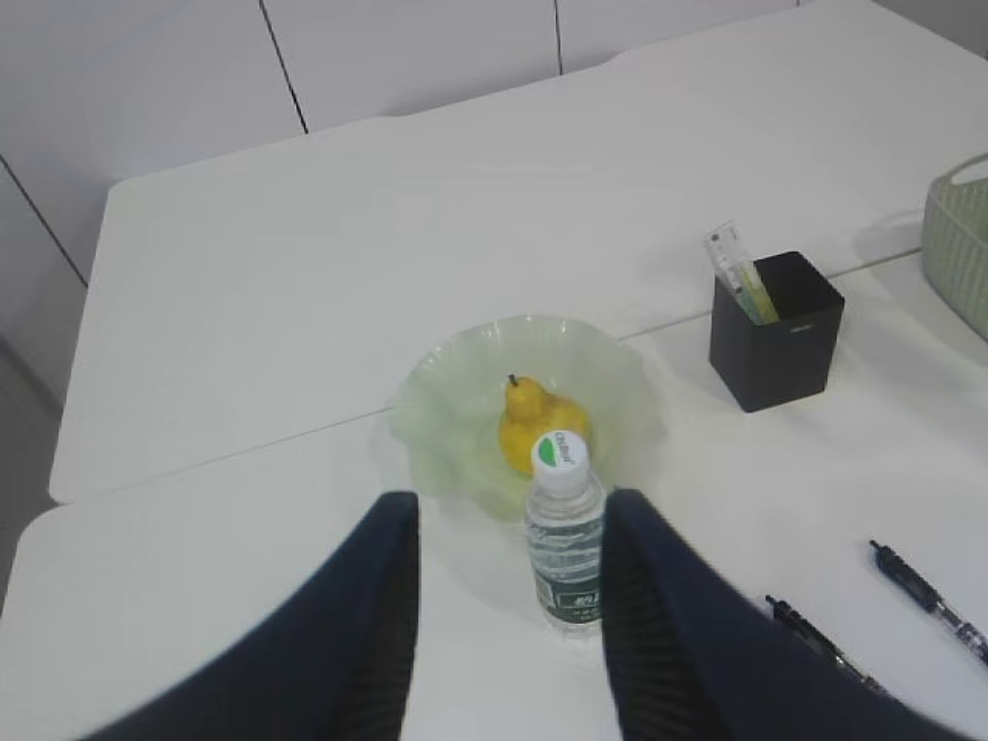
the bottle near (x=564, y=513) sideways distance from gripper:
right by 1.4 in
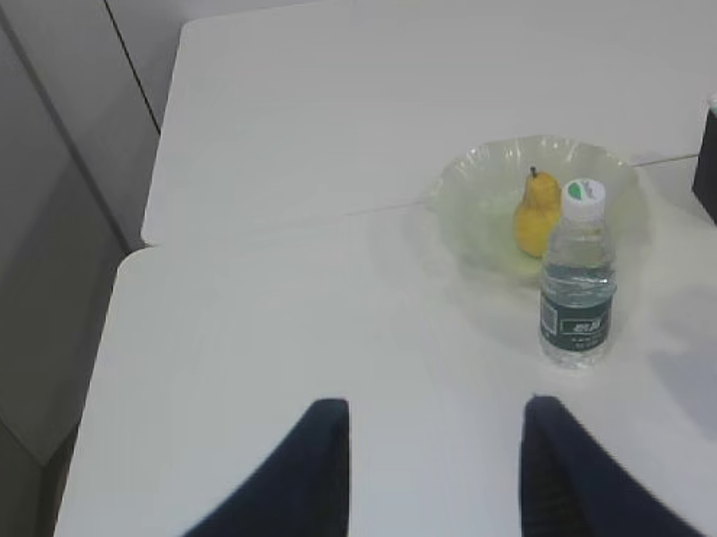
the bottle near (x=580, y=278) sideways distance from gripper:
right by 4.6 in
